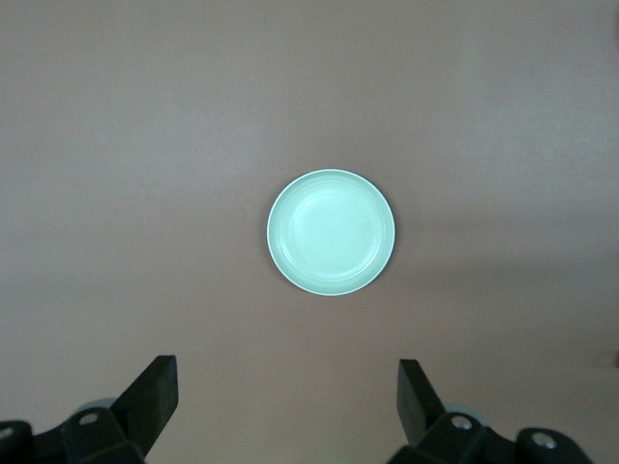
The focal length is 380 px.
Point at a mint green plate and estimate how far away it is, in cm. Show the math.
Position in the image: (331, 232)
Opposite edges: (266, 232), (395, 232)
Span in pixels = 395 - 266 = 129 px
Actual span ≈ 20.1 cm
Depth = focal length · actual span / span in pixels = 380 · 20.1 / 129 = 59.2 cm
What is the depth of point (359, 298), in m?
0.628
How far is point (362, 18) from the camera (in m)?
0.563
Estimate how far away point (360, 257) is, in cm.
61.1
